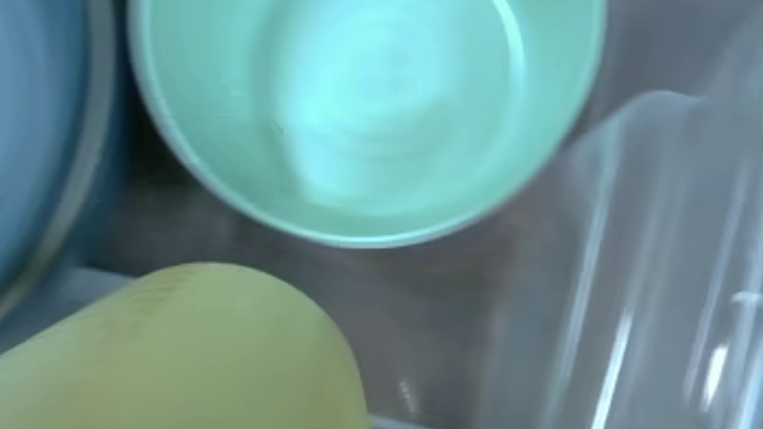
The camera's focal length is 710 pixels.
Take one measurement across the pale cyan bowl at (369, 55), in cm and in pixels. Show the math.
True size ≈ 12.1 cm
Opposite edges: (140, 86), (589, 86)
Size in the image = 589 - 140 = 449 px
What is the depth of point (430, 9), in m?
0.224
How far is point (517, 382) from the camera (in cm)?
24.7
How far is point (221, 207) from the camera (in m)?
0.252
